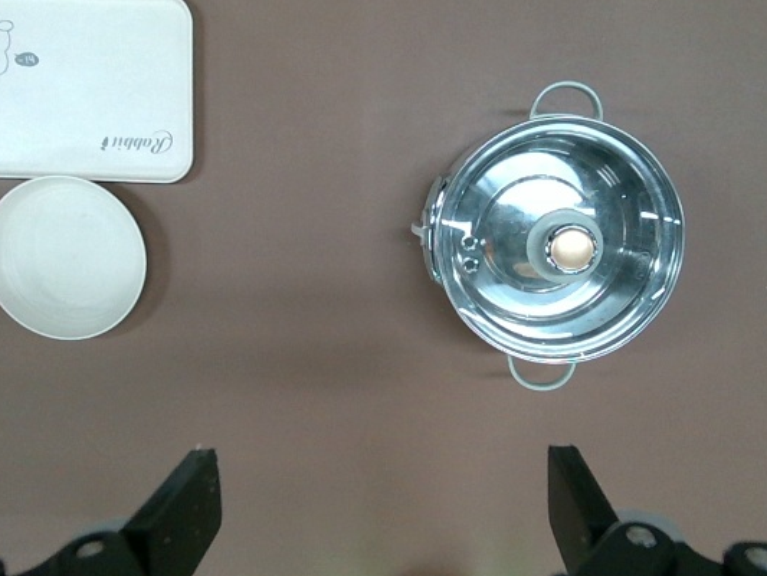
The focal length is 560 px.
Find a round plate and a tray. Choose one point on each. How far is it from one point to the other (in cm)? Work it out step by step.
Round plate: at (64, 248), depth ≈ 68.0 cm
Tray: at (76, 75), depth ≈ 65.8 cm
Difference in the image plane ≈ 20.8 cm
Depth difference = 68.0 − 65.8 = 2.2 cm
Total distance = √(difference in the image plane² + depth difference²) = √(20.8² + 2.2²) = 20.9 cm
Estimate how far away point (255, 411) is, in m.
0.698
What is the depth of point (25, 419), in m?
0.706
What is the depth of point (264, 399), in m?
0.696
